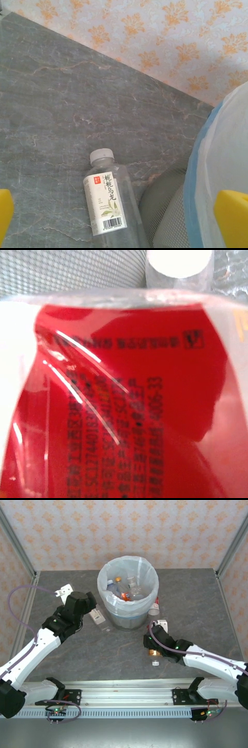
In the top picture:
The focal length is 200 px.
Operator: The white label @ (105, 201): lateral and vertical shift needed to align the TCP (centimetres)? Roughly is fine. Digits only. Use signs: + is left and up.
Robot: [1, -15]
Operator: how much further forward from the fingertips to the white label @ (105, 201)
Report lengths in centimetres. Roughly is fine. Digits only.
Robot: 14
